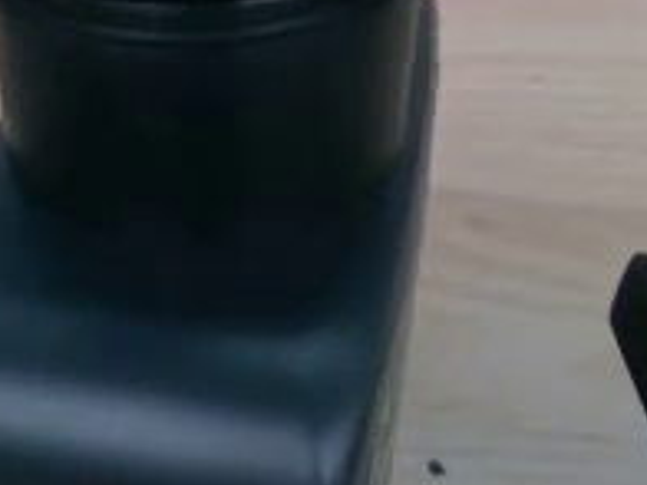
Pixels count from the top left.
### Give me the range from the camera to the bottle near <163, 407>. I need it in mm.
72mm

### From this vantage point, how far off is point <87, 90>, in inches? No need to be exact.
3in

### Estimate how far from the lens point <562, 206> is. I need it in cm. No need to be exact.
26cm

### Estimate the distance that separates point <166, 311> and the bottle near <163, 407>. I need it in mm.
7mm

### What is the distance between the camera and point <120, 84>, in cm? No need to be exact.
7cm

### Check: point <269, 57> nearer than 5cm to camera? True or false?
false

